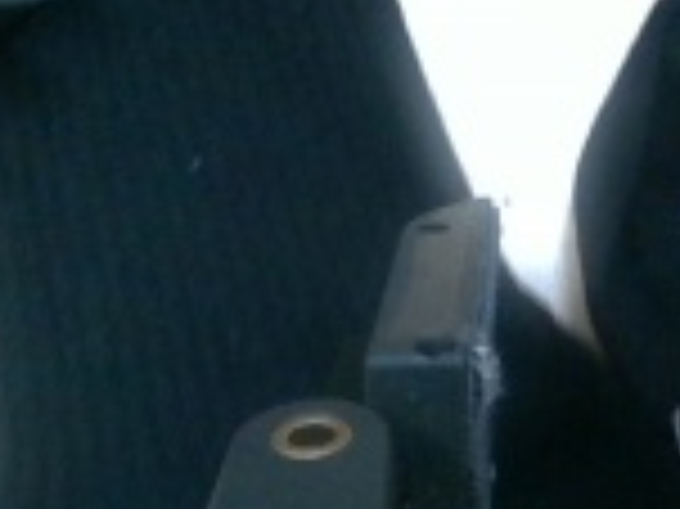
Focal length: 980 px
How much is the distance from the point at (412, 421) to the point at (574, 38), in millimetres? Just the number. 99
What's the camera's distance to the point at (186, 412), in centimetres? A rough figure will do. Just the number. 13
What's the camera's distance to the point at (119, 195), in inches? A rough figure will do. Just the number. 6
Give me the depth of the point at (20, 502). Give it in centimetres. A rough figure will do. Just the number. 13
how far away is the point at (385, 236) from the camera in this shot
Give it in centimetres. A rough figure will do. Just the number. 14
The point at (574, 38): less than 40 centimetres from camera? yes
